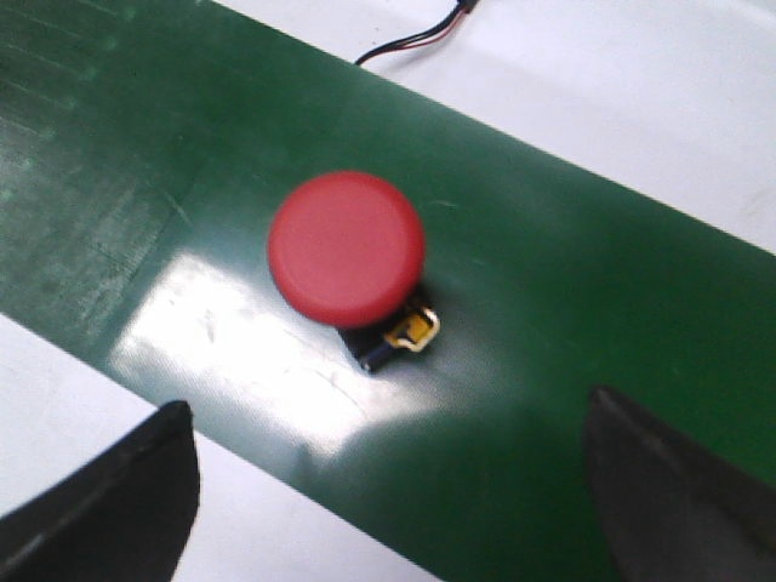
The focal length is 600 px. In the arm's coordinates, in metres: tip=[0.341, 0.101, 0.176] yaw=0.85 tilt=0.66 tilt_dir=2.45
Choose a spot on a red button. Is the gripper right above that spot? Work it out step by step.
Red button: at (346, 249)
Spot straight below the gripper: (405, 451)
Error right in the picture ≈ -0.012 m
Error up in the picture ≈ 0.045 m
Picture right, in the arm's axes = (cos(yaw), sin(yaw)) = (cos(0.85), sin(0.85)) = (0.660, 0.751)
Picture up, in the arm's axes = (-sin(yaw), cos(yaw)) = (-0.751, 0.660)
Move = error right × picture right + error up × picture up = -0.012 × (0.660, 0.751) + 0.045 × (-0.751, 0.660) = (-0.042, 0.021) m
New position = tip + move = (0.341, 0.101) + (-0.042, 0.021) = (0.299, 0.122) m
Length of the move = √((-0.042)² + 0.021²) = 0.047 m
Lined up (within 0.02 m)? 0.047 ≥ 0.02, so no
